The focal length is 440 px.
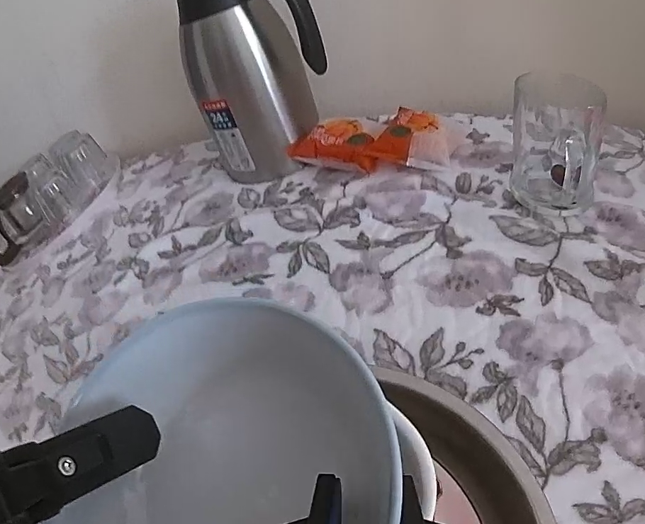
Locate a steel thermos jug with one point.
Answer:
(241,86)

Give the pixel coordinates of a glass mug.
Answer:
[557, 141]

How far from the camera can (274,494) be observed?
125 mm

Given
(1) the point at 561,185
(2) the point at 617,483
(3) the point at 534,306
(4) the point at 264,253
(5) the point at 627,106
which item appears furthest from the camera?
(5) the point at 627,106

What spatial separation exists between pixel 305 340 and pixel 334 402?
2.0cm

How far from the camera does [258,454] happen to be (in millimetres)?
135

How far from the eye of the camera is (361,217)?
409mm

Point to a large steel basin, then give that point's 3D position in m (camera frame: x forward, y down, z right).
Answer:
(497,461), at (0.177, 0.091, 0.083)

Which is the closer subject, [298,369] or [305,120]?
[298,369]

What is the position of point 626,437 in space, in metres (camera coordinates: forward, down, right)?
(0.209, 0.100, 0.192)

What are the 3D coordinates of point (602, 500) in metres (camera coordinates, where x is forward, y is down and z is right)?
(0.188, 0.131, 0.166)

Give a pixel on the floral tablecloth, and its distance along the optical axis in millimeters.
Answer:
(632, 333), 258 millimeters

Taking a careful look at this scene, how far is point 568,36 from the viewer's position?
42.2 cm

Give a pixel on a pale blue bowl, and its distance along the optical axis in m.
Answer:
[235, 439], 0.140 m

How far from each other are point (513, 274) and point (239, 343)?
254 mm

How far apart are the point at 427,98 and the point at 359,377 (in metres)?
0.517

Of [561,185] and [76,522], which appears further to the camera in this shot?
[561,185]

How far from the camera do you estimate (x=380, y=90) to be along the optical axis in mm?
551

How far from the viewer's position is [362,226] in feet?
1.319

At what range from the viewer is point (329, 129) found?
47.2 cm

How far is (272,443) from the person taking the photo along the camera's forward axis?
0.437 ft

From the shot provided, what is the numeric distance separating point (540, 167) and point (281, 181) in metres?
0.281
